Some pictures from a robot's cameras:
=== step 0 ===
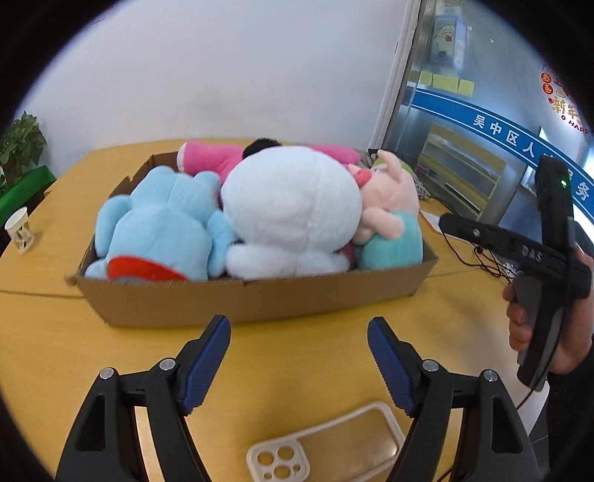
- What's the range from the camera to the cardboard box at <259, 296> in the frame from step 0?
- About 0.206 m.
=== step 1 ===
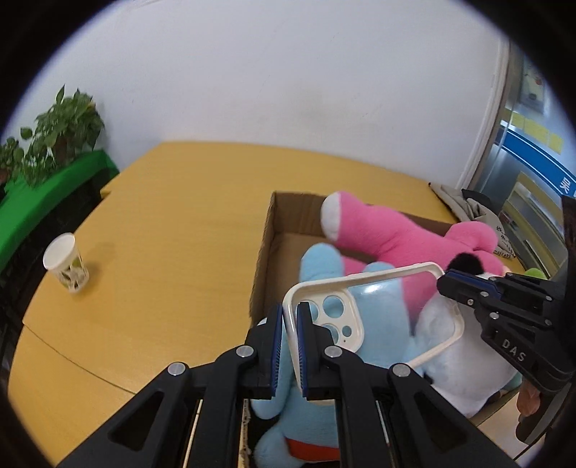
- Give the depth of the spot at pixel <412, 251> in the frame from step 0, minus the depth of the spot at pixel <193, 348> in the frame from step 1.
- 0.046 m.
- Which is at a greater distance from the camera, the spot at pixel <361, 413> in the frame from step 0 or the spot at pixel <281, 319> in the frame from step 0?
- The spot at pixel <281, 319> in the frame from step 0.
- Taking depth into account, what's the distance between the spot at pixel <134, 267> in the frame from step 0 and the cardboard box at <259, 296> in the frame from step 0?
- About 0.120 m.
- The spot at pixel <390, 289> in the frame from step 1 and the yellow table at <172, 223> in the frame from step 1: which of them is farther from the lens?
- The yellow table at <172, 223> in the frame from step 1.
